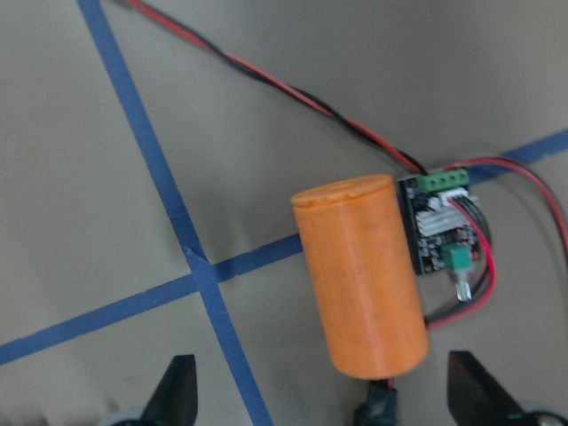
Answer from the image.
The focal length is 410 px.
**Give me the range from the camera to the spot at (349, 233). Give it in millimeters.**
164 millimeters.

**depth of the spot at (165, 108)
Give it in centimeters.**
About 20.0 centimeters from the camera.

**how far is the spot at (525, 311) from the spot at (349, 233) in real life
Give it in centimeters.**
roughly 12.3 centimeters

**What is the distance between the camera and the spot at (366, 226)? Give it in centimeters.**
Around 16.4 centimeters.

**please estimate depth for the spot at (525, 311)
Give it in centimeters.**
21.7 centimeters from the camera.

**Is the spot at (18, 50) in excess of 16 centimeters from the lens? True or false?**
True

